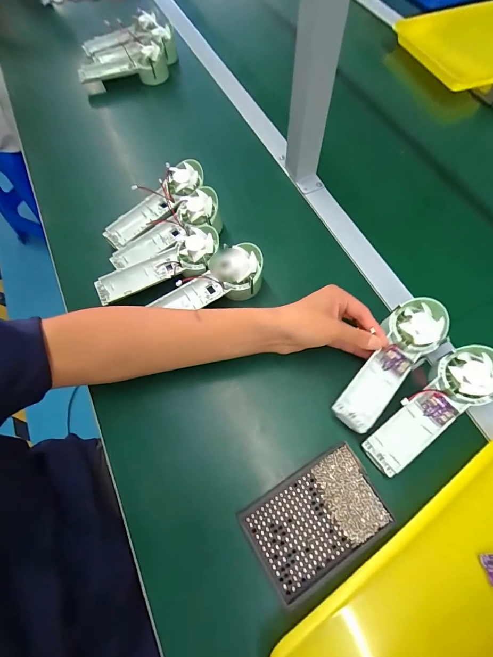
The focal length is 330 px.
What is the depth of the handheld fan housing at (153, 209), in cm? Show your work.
Edges: (108, 241), (199, 163)
Real span ≈ 18.2 cm
Apparent span = √((199 − 108)² + (241 − 163)²) = 120 px
Distance = focal length × real span / apparent span = 330 × 18.2 / 120 = 50.0 cm
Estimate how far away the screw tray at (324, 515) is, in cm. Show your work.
Edges: (260, 561), (370, 484)
Real span ≈ 13.6 cm
Apparent span = √((370 − 260)² + (561 − 484)²) = 134 px
Distance = focal length × real span / apparent span = 330 × 13.6 / 134 = 33.5 cm
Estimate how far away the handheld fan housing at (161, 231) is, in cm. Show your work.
Edges: (109, 259), (220, 218)
Real span ≈ 17.3 cm
Apparent span = √((220 − 109)² + (259 − 218)²) = 118 px
Distance = focal length × real span / apparent span = 330 × 17.3 / 118 = 48.4 cm
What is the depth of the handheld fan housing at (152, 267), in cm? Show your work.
Edges: (100, 302), (219, 238)
Real span ≈ 18.6 cm
Apparent span = √((219 − 100)² + (302 − 238)²) = 135 px
Distance = focal length × real span / apparent span = 330 × 18.6 / 135 = 45.5 cm
